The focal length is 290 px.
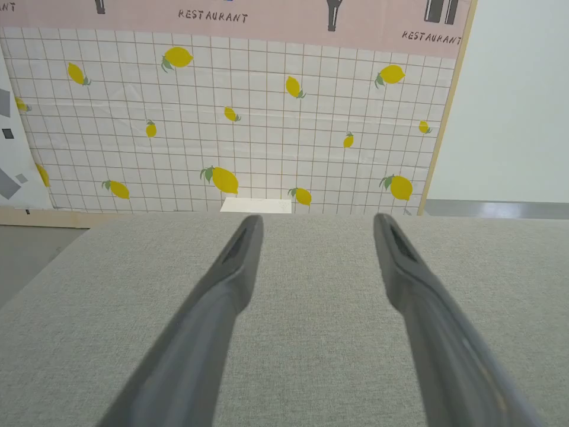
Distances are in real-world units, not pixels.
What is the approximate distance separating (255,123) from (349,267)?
643 millimetres

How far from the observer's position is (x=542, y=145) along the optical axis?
105.2cm

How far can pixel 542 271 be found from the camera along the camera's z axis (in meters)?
0.33

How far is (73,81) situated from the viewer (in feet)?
2.64

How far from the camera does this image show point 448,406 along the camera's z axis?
2.15 inches

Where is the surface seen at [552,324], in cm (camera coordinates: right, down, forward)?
(26.3, 11.0, 25.9)

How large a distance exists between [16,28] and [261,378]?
1.04m

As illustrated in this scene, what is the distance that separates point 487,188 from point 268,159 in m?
0.94

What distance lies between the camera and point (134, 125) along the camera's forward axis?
866 mm

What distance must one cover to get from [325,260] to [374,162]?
0.66 meters

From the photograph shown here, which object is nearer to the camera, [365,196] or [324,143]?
[324,143]

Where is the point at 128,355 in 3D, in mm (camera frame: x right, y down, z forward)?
(-127, 115, 244)

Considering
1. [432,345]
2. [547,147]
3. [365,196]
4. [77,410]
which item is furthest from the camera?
[547,147]

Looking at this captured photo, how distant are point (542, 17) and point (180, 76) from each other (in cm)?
117.7

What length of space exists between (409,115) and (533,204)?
0.85 metres

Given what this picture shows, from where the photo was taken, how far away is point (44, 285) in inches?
13.00

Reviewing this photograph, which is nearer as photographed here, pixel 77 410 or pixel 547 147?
pixel 77 410

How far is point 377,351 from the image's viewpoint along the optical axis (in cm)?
24.0

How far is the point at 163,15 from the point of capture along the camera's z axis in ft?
2.39

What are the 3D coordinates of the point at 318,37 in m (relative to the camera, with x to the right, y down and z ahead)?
(0.090, -0.474, 0.752)

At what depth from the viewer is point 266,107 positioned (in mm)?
838

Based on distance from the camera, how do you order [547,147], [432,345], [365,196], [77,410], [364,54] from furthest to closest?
[547,147], [365,196], [364,54], [77,410], [432,345]

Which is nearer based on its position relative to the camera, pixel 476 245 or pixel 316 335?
pixel 316 335
